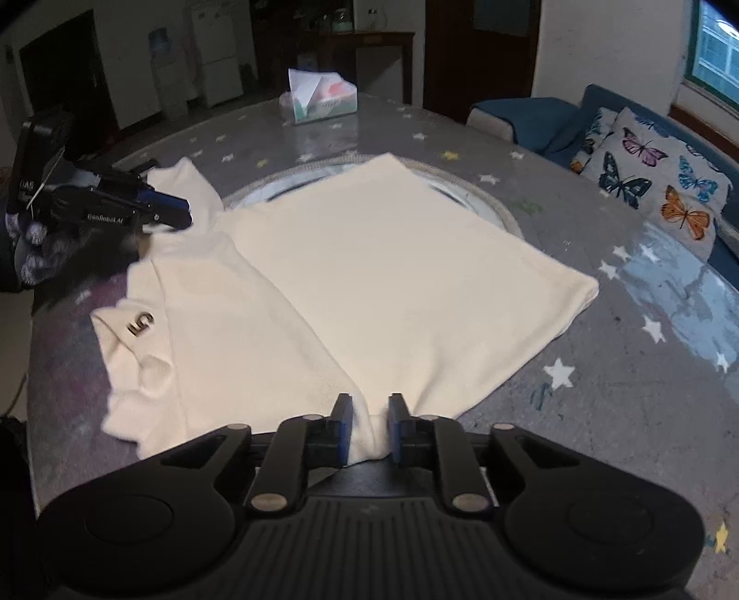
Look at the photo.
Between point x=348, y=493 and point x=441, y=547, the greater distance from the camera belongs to point x=348, y=493.
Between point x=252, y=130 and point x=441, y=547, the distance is 642 mm.
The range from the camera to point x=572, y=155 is 1183 mm.
